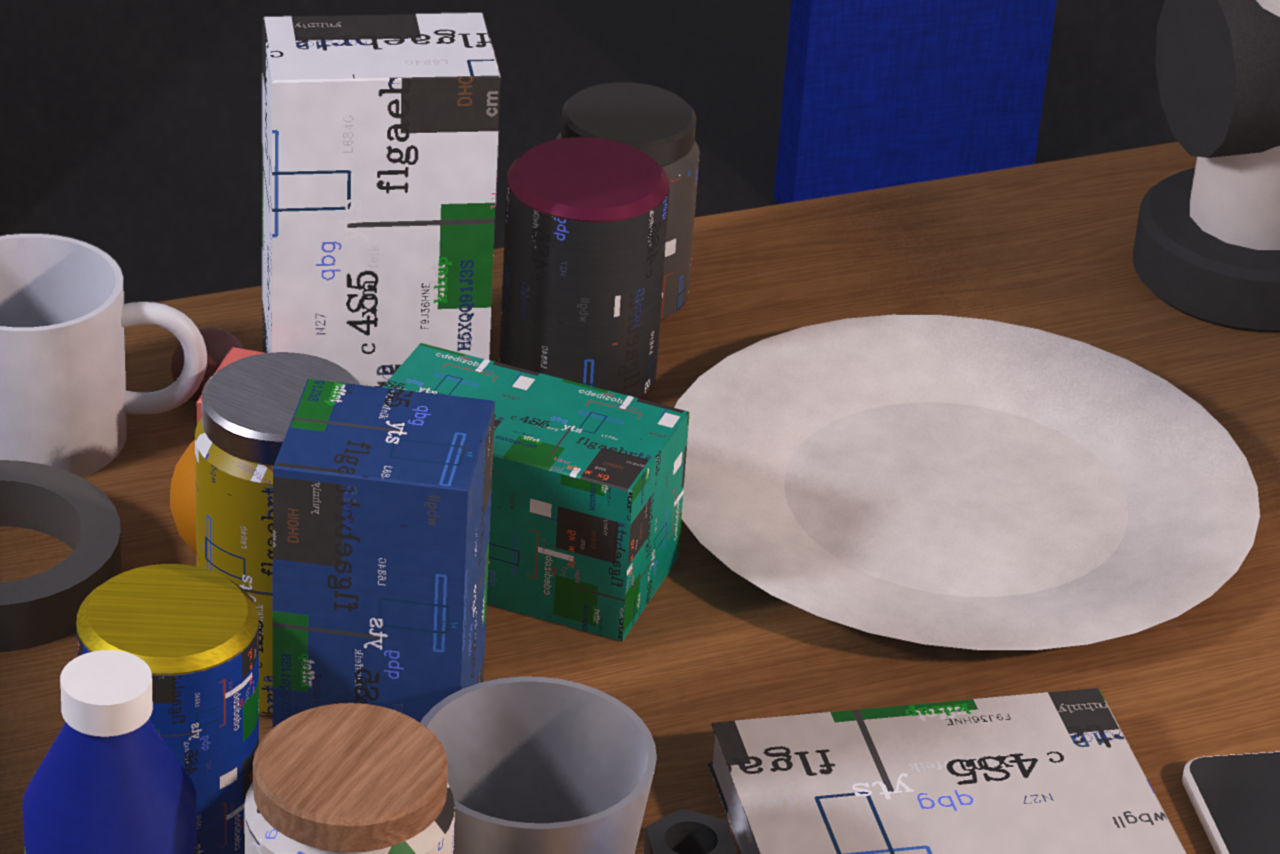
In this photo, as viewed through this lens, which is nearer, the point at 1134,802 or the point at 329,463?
the point at 329,463

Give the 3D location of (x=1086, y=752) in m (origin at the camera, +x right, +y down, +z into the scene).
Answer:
(0.178, 0.130, 1.422)

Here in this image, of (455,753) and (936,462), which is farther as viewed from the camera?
(936,462)

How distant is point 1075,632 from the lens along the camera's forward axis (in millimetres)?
1500

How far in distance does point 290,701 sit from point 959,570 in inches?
13.89

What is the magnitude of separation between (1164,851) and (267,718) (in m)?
0.363

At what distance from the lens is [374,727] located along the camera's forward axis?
120.9 centimetres

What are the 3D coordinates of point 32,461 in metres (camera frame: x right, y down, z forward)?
(-0.267, 0.015, 1.566)

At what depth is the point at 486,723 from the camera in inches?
51.49

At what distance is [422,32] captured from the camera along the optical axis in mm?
1565

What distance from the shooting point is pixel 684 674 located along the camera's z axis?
58.49 inches

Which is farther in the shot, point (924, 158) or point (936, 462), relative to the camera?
point (924, 158)

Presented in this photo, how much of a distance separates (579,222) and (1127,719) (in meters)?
0.331

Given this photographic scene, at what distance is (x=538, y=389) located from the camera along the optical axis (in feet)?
4.985

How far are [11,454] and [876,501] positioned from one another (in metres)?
0.384

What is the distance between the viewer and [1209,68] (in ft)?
5.561

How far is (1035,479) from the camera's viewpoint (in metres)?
1.617
